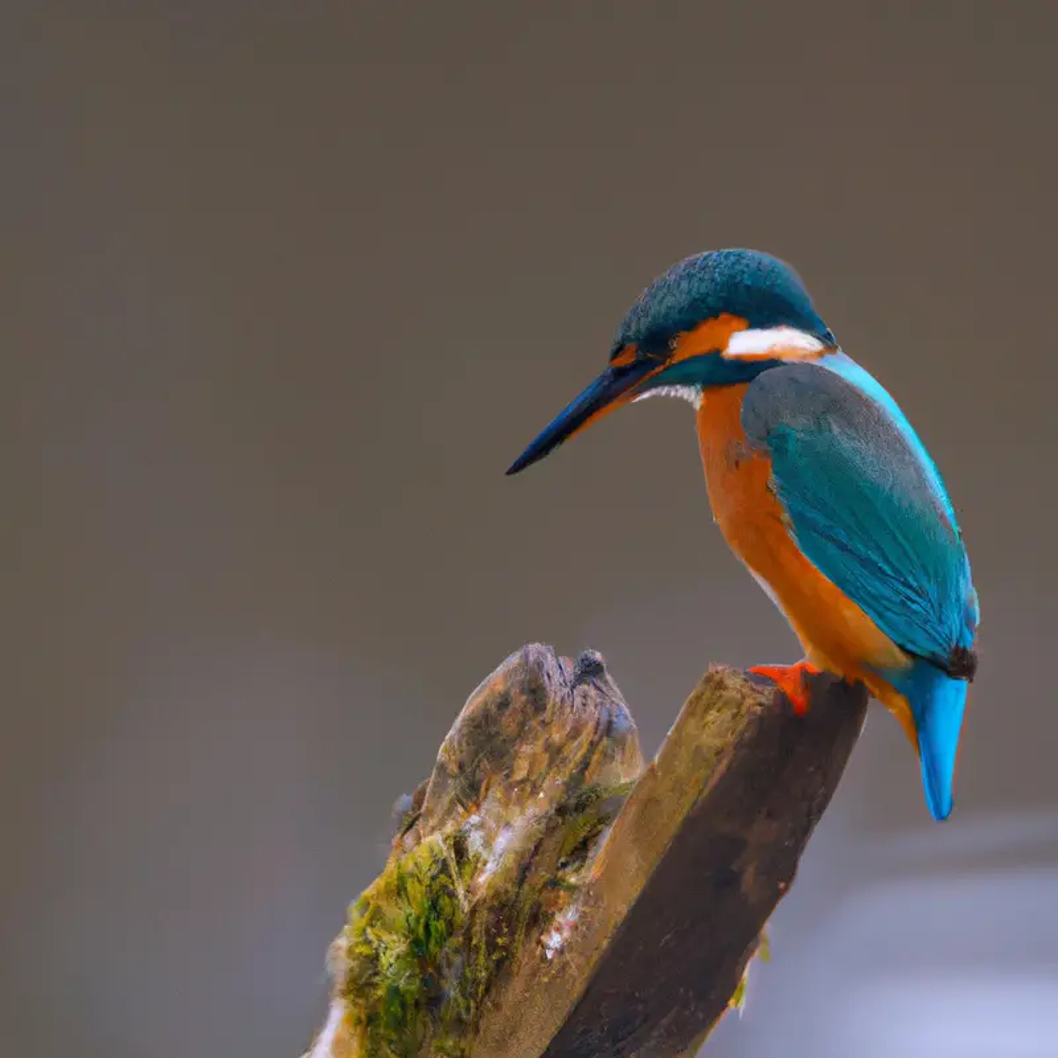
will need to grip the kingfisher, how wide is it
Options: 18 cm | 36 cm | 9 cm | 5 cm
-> 5 cm
